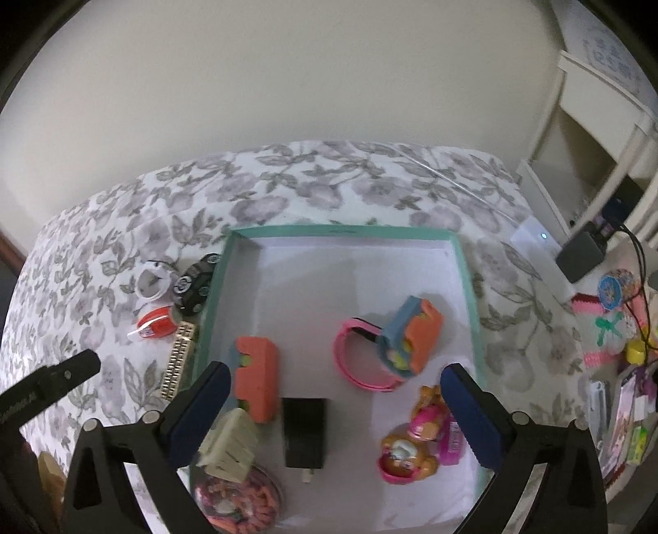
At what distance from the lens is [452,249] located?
237mm

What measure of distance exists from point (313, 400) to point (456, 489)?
0.155m

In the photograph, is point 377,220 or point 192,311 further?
point 377,220

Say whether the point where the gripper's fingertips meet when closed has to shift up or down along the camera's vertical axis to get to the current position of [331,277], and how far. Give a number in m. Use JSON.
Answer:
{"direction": "up", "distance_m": 0.047}

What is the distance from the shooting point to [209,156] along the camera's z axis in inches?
14.31

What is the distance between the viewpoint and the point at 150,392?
19.3 centimetres

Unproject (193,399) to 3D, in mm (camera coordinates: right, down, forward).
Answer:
(-50, 39, 74)

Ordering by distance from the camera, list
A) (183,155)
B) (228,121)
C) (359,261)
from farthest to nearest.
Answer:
1. (183,155)
2. (228,121)
3. (359,261)

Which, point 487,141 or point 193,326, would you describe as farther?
point 487,141

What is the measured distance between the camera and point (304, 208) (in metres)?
0.288

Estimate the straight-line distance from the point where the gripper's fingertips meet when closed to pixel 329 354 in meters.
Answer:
0.083

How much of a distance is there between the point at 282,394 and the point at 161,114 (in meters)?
0.476

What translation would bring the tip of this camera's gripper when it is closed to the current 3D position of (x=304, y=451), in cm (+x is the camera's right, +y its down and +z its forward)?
(-2.0, 6.9, 1.1)

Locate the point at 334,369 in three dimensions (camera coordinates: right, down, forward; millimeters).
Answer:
(1, 67, 203)

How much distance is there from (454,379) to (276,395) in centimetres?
14.7

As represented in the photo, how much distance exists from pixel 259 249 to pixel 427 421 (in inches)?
8.87

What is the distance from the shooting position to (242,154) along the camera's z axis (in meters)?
0.355

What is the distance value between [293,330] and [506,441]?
0.622 feet

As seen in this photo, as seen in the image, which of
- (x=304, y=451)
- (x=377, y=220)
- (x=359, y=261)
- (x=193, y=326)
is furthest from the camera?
(x=377, y=220)

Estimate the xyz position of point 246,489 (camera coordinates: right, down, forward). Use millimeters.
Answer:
(-66, 152, 139)

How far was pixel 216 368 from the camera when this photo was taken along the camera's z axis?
0.092 meters

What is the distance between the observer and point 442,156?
34.4 cm

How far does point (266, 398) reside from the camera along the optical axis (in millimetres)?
175

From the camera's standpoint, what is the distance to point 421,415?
15.2 cm

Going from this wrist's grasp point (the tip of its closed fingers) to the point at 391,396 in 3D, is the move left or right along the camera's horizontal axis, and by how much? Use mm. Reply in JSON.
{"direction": "right", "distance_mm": 47}

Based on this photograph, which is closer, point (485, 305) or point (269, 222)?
point (485, 305)

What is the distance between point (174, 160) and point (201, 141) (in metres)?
0.077
